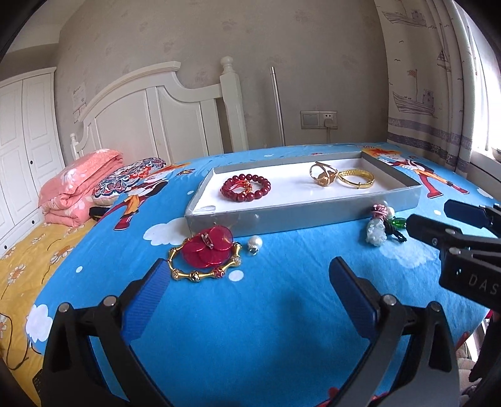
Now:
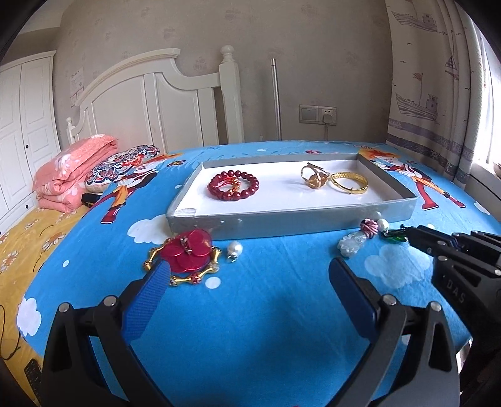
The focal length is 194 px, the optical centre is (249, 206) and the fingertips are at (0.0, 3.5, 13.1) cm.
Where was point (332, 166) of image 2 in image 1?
[338, 165]
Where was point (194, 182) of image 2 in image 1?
[208, 186]
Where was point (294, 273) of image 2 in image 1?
[314, 261]
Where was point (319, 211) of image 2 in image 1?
[331, 202]
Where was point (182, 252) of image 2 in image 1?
[203, 247]
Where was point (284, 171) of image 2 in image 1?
[293, 172]
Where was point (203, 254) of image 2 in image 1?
[225, 248]
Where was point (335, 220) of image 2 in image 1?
[347, 212]
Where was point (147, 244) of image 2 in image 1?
[165, 246]
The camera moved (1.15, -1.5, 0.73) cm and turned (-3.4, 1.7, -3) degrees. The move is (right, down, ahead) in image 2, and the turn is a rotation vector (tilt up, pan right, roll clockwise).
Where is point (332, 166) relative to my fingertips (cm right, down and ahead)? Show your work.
Match in image 1: (338, 165)
Lens distortion: small
With the camera's turn undone = (338, 165) rotated by (3.4, -1.7, 3) degrees = (335, 158)
Disparity in y = 158 - 166 = -8 px, too small to triangulate
Estimated depth ≈ 32.1 cm
Right of the camera ≈ 14.8 cm
Down from the camera ≈ -7.2 cm
From the fingertips = (right, down, depth) - fingertips = (14.8, -7.2, 32.1) - (0.0, 3.5, 13.1) = (14.8, -10.7, 19.0) cm
Between the fingers? no
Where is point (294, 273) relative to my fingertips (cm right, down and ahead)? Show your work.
Match in image 1: (314, 261)
Lens distortion: small
With the camera's turn undone = (314, 261) rotated by (3.4, -1.7, 3) degrees = (304, 251)
Disparity in y = 251 - 273 = -22 px
Pixels from centre = 251 - 206 = 45 px
Depth = (focal length × move down - pixels from centre × move ahead) / disparity = (194 × (-1.5) - 45 × 0.73) / (-22) = (-291 - 32.85) / (-22) = -323.85 / (-22) = 14.7 cm
Right of the camera ≈ 3.6 cm
Down from the camera ≈ 5.4 cm
From the fingertips = (right, down, depth) - fingertips = (3.6, 5.4, 14.7) - (0.0, 3.5, 13.1) = (3.6, 1.9, 1.6) cm
Between the fingers? no
